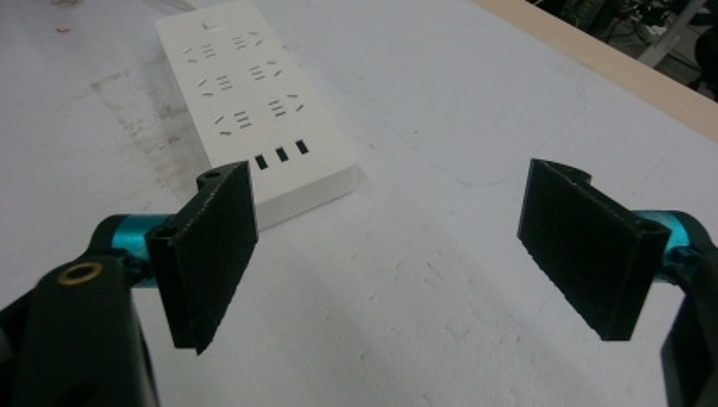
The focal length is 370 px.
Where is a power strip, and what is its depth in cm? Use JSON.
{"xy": [265, 124], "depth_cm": 24.8}
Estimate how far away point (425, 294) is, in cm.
21.9
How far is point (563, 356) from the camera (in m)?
0.203
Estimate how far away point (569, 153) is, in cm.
28.4
